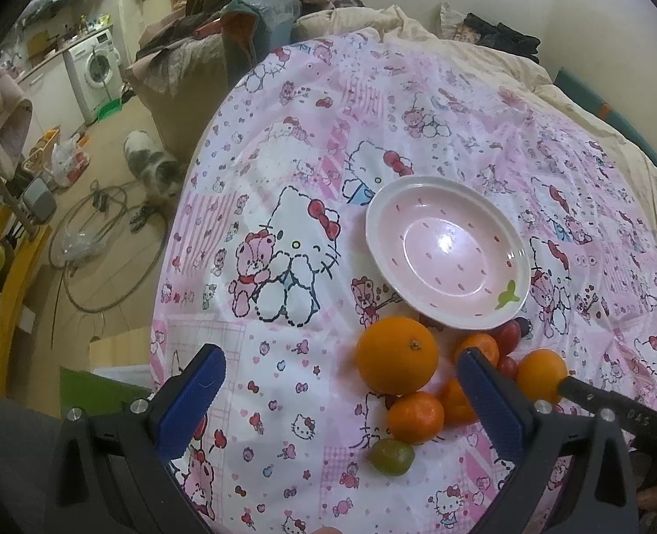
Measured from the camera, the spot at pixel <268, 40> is 33 centimetres away.
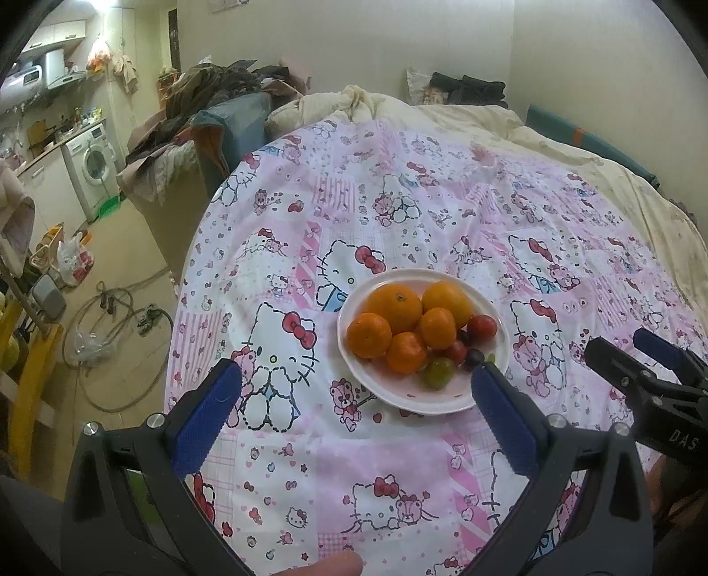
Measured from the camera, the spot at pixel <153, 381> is 70 centimetres away.
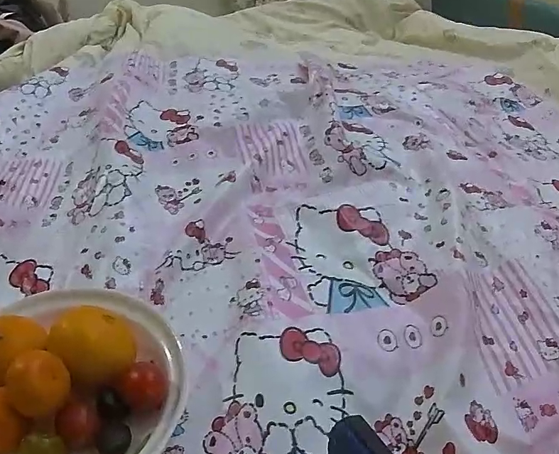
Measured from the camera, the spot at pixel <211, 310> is 33 centimetres away.
